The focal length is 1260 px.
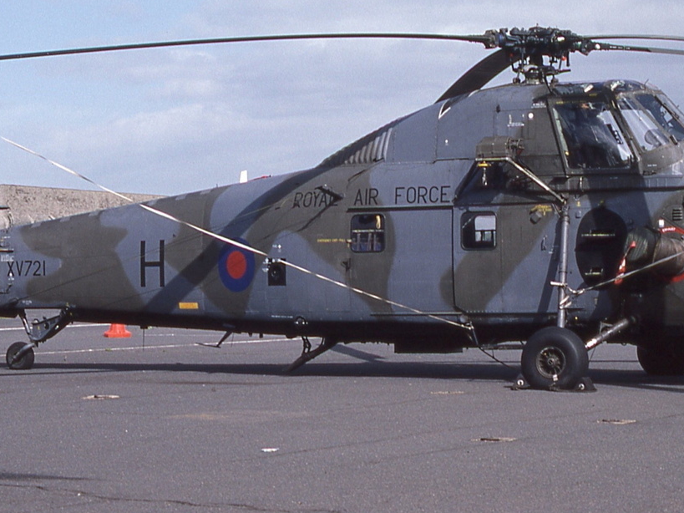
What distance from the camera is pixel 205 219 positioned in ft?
66.6

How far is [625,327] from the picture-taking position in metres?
16.8

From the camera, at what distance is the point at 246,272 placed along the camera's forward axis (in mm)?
19799

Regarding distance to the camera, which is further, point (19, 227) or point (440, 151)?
point (19, 227)

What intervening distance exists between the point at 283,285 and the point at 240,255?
92cm

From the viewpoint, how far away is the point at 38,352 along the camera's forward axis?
86.9 feet

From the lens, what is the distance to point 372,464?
34.4ft

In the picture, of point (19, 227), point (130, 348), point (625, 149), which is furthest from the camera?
point (130, 348)

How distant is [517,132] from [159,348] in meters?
12.3

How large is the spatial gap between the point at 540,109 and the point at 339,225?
3647 mm

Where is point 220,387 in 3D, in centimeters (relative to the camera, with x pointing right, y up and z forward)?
(-168, -182, 1775)

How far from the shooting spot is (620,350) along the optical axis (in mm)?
25036

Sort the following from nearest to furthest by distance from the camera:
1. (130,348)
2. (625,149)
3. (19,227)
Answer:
(625,149) → (19,227) → (130,348)

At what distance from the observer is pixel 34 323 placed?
21.3m

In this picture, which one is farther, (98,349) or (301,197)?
(98,349)

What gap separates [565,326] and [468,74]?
12.6 feet

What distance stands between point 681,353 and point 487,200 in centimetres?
357

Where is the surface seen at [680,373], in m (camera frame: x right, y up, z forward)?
(4.91, -1.71, 18.09)

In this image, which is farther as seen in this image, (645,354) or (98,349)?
(98,349)

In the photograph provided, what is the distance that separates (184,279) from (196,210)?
1123mm

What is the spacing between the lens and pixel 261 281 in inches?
774

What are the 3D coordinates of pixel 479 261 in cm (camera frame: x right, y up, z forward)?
(196, -8, 1786)

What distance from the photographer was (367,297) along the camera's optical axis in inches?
739
